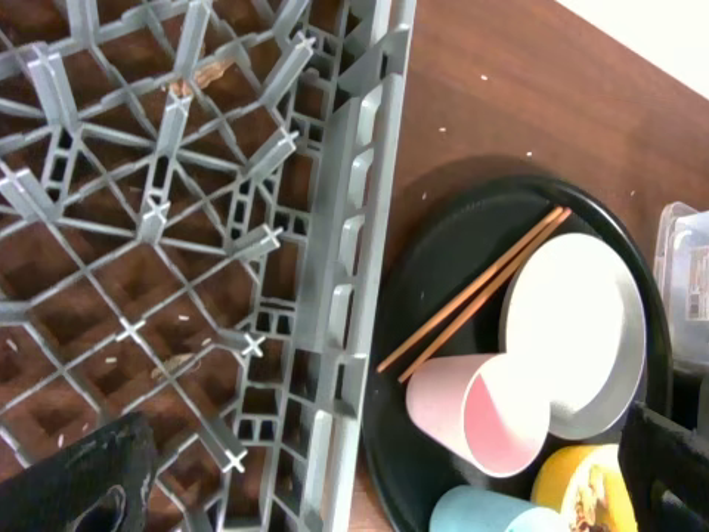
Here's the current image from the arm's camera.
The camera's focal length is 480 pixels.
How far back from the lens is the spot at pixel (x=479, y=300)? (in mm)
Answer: roughly 400 mm
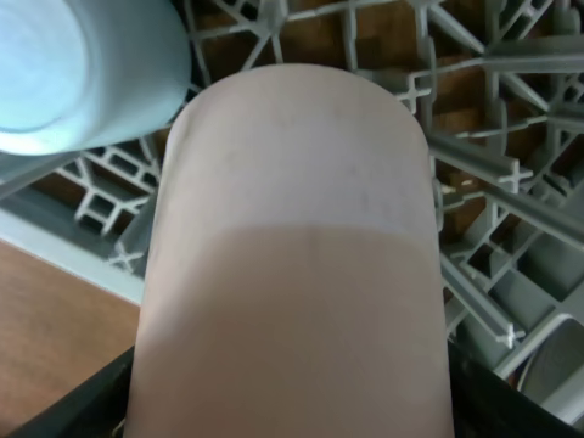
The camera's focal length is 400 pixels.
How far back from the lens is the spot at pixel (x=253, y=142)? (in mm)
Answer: roughly 76 mm
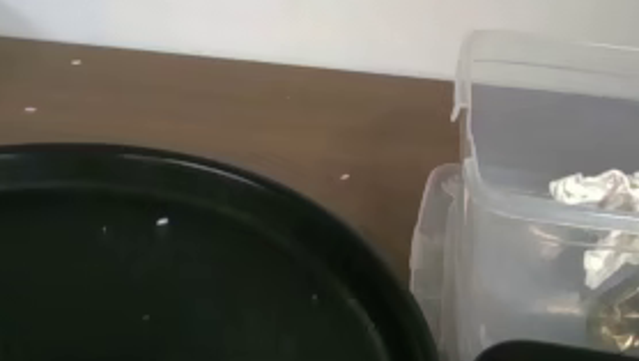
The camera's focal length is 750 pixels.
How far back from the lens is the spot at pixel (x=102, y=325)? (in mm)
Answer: roughly 354 mm
